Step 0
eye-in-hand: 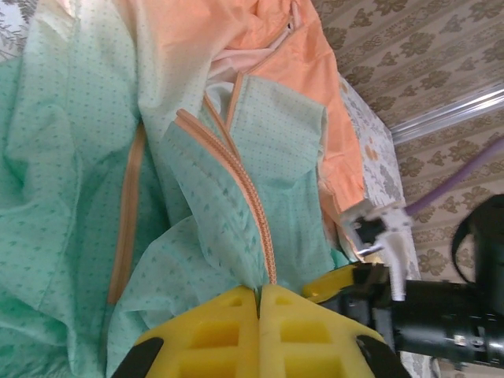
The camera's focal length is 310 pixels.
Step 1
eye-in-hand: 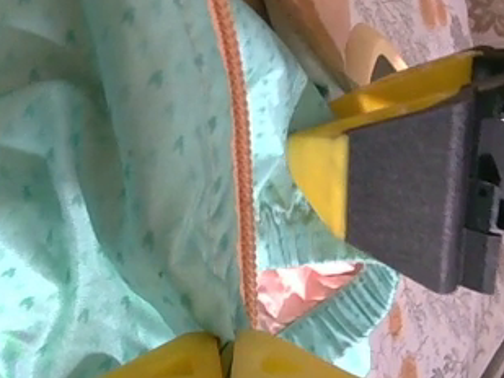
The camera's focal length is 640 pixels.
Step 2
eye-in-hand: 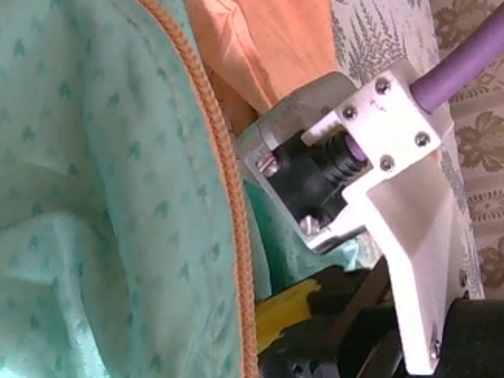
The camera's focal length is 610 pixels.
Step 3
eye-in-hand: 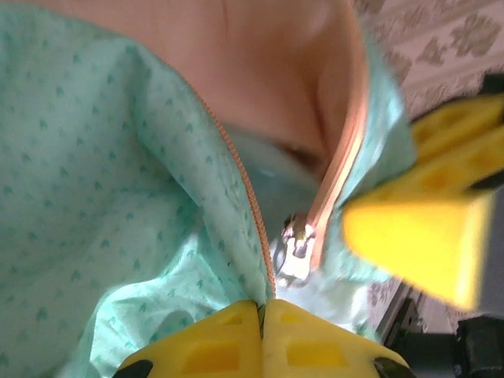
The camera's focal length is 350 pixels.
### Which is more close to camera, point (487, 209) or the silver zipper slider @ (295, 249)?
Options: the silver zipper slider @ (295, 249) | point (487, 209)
point (487, 209)

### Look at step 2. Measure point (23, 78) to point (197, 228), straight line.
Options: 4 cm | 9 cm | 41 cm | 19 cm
4 cm

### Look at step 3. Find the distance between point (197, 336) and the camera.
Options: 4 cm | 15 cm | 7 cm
7 cm

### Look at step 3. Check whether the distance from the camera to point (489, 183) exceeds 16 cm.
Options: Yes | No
No

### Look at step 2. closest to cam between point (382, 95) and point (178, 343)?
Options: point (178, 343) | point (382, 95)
point (178, 343)

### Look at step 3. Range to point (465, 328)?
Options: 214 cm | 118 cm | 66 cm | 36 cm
36 cm

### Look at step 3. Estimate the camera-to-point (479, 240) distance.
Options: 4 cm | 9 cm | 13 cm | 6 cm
9 cm

